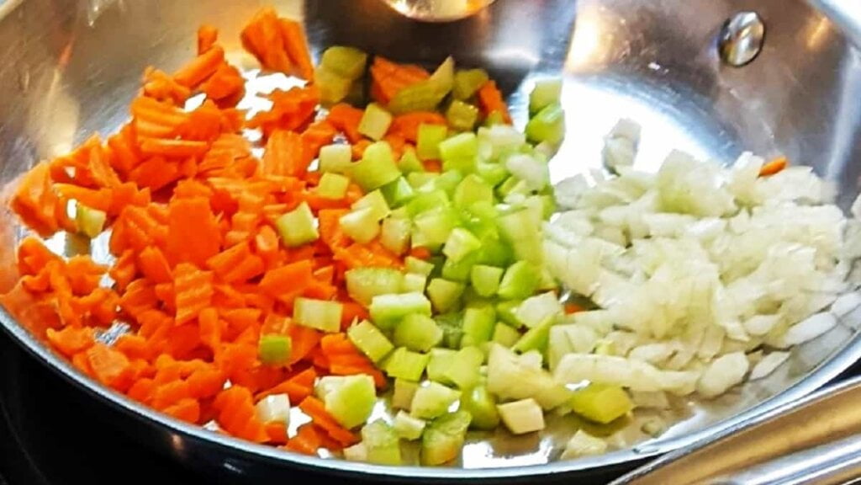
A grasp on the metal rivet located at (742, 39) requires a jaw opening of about 0.015 m.
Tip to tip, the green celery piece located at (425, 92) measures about 0.018 m.
